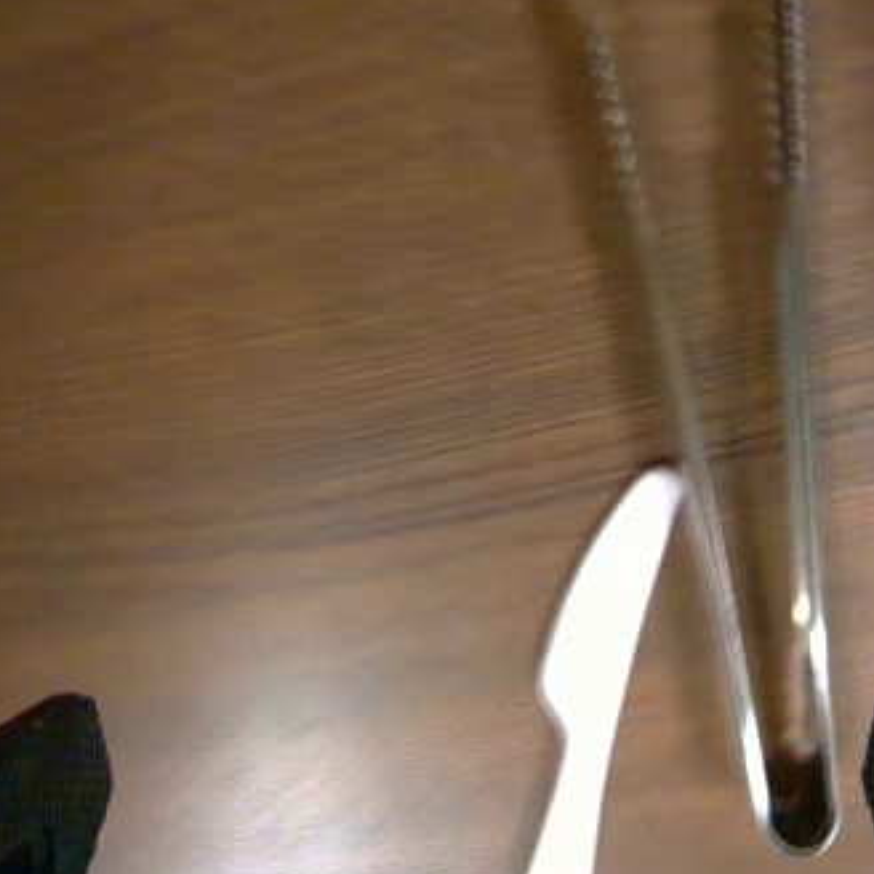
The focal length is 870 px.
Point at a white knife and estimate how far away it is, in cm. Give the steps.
Location: (600, 619)
Opposite edges: (543, 675), (621, 693)
Apparent size = √((621 − 543)² + (693 − 675)²) = 80 px
Physical size ≈ 2.3 cm
Depth = focal length × physical size ÷ apparent size = 870 × 2.3 ÷ 80 = 25.0 cm
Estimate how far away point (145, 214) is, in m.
0.216
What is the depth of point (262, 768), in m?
0.267
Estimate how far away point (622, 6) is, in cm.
19.3
